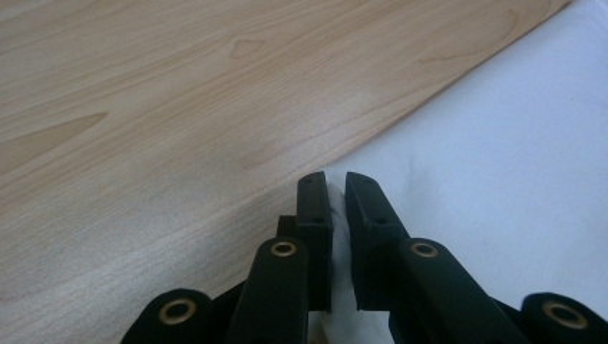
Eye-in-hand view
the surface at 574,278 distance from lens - 9.7 cm
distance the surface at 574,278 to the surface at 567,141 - 6.2 cm
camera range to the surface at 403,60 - 17.2 cm
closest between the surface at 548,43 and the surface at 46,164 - the surface at 46,164
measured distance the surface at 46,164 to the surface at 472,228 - 15.5 cm
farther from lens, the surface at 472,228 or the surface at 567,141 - the surface at 567,141
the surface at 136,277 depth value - 10.6 cm
